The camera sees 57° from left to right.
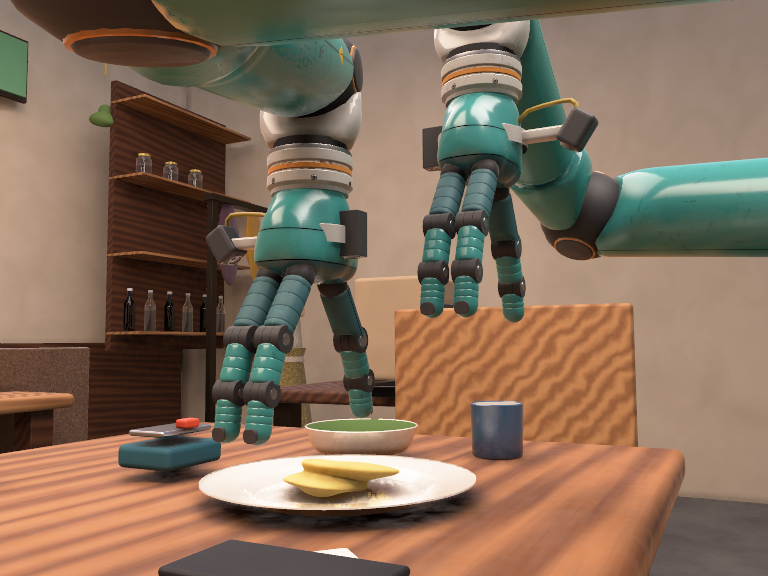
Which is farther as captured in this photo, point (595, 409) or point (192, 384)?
point (192, 384)

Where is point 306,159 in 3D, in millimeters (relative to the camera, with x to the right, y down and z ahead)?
(-51, -85, 466)

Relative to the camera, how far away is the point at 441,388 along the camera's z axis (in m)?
1.796

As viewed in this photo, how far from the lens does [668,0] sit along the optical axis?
15.9cm

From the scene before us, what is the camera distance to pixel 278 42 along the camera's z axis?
7.77 inches

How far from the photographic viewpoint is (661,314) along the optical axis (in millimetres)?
4133

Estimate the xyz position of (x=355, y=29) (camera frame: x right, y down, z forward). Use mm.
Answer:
(-7, -67, 183)

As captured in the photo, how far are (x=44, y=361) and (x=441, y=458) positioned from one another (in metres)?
2.194

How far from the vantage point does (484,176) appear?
0.475 meters

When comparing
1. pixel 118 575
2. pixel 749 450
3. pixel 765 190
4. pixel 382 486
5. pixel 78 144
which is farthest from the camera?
pixel 78 144

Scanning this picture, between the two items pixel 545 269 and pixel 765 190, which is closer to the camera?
pixel 765 190

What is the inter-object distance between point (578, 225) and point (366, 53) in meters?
4.740

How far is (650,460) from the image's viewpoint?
1.027m

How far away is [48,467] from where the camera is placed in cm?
100.4

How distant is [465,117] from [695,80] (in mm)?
4202

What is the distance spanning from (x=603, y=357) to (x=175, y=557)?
1.247 metres

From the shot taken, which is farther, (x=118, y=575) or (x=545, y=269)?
(x=545, y=269)

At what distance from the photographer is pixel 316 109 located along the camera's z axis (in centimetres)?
45.2

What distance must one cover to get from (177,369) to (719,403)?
3863 mm

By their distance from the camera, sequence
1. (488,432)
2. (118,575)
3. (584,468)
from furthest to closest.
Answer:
(488,432) → (584,468) → (118,575)

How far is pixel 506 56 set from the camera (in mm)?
502

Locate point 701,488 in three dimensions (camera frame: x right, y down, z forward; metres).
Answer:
(1.794, 1.133, 3.980)

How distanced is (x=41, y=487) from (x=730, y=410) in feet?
12.798
